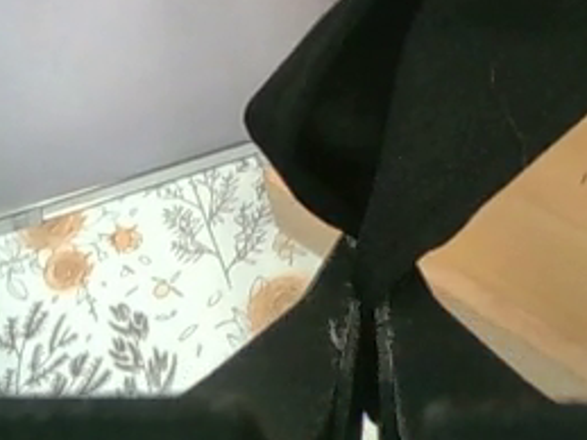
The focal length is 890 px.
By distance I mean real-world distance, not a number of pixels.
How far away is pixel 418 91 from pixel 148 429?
8.0cm

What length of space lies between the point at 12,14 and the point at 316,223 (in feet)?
0.732

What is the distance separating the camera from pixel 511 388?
0.084 meters

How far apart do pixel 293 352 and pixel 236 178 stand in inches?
19.54

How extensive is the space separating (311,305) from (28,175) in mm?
570

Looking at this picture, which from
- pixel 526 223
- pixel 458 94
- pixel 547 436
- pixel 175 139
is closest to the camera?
pixel 547 436

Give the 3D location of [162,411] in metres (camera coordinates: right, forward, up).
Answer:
(-0.005, 0.036, -0.007)

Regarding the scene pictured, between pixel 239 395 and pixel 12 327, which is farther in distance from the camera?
pixel 12 327

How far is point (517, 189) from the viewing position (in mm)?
538

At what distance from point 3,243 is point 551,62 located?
0.529 meters

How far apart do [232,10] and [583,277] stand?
27.7 cm

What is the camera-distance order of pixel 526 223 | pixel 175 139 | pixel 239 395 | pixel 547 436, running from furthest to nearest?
pixel 175 139 → pixel 526 223 → pixel 239 395 → pixel 547 436

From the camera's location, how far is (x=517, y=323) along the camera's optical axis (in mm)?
437

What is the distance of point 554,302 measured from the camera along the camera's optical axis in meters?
0.491

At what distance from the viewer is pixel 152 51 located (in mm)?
586

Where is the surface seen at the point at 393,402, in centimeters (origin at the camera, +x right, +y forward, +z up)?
(0.9, 8.1, -1.6)

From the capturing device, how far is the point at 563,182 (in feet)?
1.753

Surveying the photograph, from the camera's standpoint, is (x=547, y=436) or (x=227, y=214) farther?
(x=227, y=214)

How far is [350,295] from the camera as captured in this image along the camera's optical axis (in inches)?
4.46

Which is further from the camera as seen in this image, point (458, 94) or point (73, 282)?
point (73, 282)

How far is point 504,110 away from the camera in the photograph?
0.109 m

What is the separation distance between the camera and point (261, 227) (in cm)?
56.2

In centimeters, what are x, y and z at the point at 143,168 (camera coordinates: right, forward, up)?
(-10.8, 66.1, 3.8)
